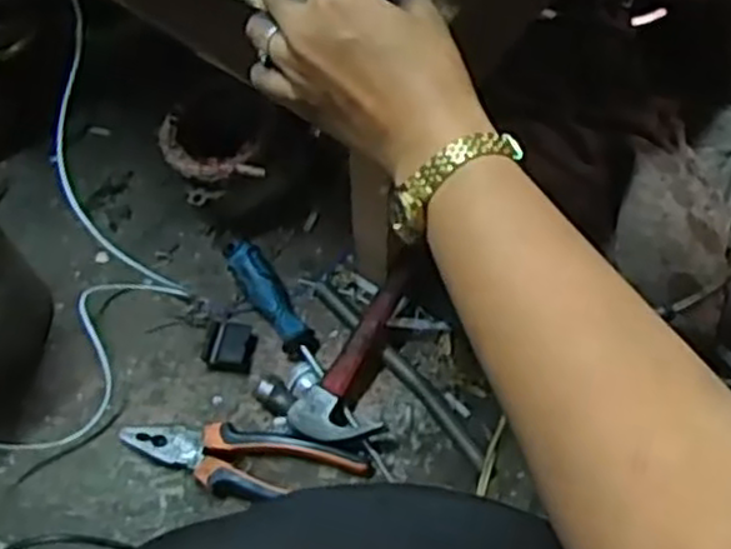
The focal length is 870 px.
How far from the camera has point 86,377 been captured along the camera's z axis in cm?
71.4

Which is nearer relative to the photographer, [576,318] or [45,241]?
[576,318]

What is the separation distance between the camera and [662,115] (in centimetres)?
76.5

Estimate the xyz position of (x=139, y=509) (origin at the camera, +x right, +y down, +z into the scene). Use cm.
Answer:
(-17.2, 17.8, 67.0)

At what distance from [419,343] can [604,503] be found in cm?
46.6

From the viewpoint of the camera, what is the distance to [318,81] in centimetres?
40.5

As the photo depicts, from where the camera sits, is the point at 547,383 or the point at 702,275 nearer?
the point at 547,383

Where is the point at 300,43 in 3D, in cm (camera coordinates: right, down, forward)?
(-3.0, -10.7, 39.5)

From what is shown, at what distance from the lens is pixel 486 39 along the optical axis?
62.6cm

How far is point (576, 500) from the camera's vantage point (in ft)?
0.881

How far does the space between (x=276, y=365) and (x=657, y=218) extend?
332 millimetres

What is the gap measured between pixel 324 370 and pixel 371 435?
0.219ft

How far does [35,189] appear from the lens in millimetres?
807

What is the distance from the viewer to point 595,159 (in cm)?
75.3

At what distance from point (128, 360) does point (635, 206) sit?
1.426 feet

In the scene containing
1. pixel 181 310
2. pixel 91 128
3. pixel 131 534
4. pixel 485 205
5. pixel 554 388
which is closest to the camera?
pixel 554 388

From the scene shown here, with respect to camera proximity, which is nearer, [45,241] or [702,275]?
[702,275]

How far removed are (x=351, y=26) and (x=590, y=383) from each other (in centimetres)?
19.6

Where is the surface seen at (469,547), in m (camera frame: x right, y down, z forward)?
(0.030, 0.078, 0.251)

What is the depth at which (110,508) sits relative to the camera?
2.216ft

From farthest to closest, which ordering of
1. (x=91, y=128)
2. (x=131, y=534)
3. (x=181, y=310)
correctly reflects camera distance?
(x=91, y=128) → (x=181, y=310) → (x=131, y=534)

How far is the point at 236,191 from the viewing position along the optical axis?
727 millimetres

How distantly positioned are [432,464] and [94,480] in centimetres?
26.4
